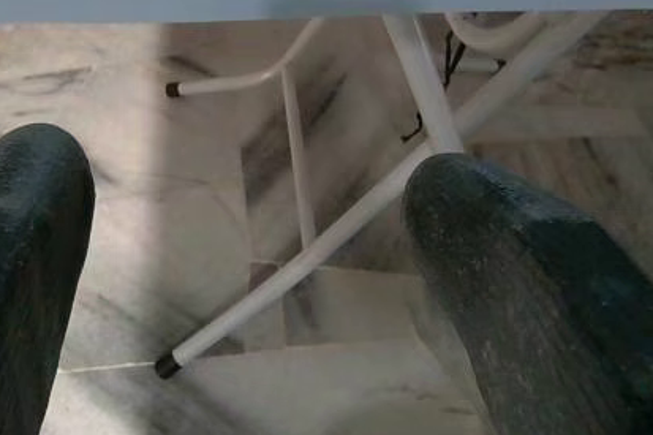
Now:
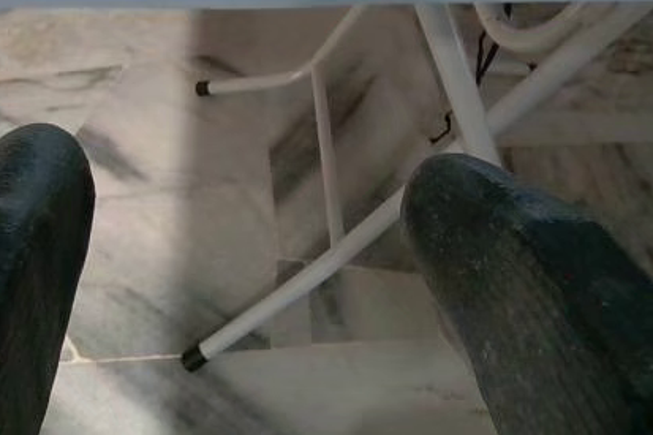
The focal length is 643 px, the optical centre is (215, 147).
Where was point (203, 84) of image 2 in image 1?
[173, 86]
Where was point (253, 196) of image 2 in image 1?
[225, 199]
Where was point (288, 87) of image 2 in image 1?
[259, 87]
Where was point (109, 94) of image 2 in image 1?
[78, 97]
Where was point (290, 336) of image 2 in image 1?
[264, 339]
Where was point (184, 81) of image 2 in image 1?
[154, 82]
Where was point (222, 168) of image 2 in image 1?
[193, 170]
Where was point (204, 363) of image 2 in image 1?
[178, 369]
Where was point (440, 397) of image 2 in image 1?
[415, 397]
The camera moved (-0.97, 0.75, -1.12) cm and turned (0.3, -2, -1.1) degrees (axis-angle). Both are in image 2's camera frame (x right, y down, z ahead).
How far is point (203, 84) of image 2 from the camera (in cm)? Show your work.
Same point in image 1: (173, 86)
Lens distortion: small
Corrected for the turn = (173, 86) rotated by (-0.3, 2, 1.1) degrees = (197, 89)
Shift in x = 197 - 203 = -6 px, too small to triangulate
Estimated depth ≈ 108.8 cm
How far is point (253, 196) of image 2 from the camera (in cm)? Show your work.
Same point in image 1: (225, 199)
Lens distortion: small
Corrected for the turn = (225, 199) rotated by (-0.3, 2, 1.1) degrees = (246, 203)
Shift in x = 246 - 253 = -7 px, too small to triangulate
Estimated depth ≈ 96.8 cm
